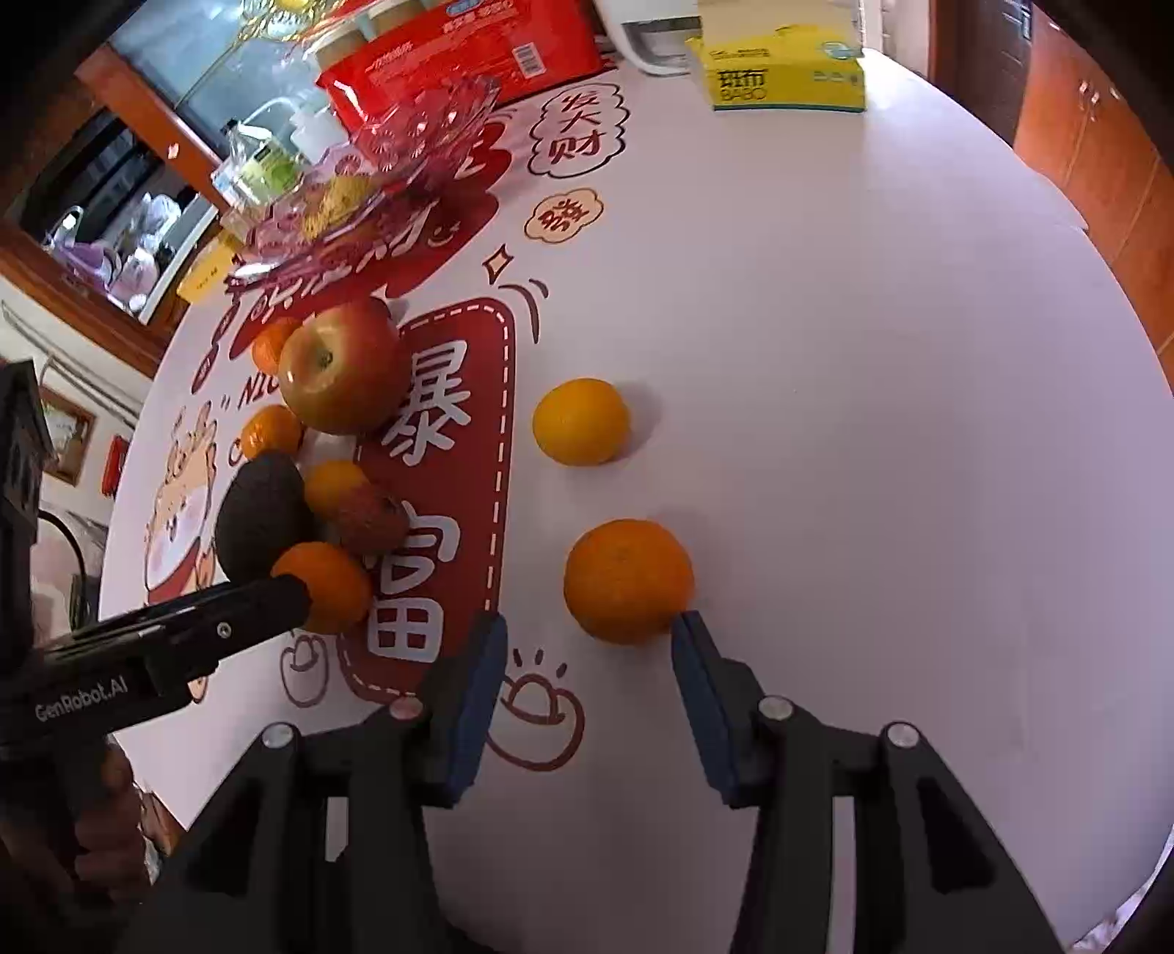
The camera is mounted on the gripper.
[request] Comparing the orange near (629,574) with the apple, which is smaller in real life?
[reply] The orange.
[request] To reach the orange near (629,574) in this image, which way should the apple go vertically?
[reply] Down.
[request] Reply with right or left: which side of the orange near (629,574) is the apple on in the image?
[reply] Left.
